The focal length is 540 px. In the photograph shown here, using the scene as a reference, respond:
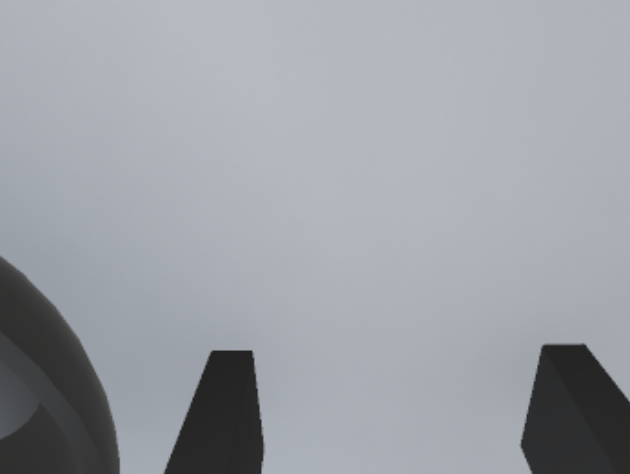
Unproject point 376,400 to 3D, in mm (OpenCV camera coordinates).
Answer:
(12, 32, 103)

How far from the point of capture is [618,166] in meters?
0.085

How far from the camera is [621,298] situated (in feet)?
0.308

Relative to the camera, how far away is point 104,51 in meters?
0.078

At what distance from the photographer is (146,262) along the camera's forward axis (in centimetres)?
9.0

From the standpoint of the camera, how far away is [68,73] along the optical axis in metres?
0.079

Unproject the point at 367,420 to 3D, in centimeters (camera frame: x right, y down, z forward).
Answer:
(1.0, 3.7, 10.5)

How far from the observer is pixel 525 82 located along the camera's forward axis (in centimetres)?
8.0

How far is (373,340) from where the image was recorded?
0.318 ft

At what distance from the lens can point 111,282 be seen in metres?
0.092

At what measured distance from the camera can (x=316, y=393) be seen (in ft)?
0.334

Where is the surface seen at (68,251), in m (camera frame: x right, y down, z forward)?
(-0.040, 0.003, 0.090)
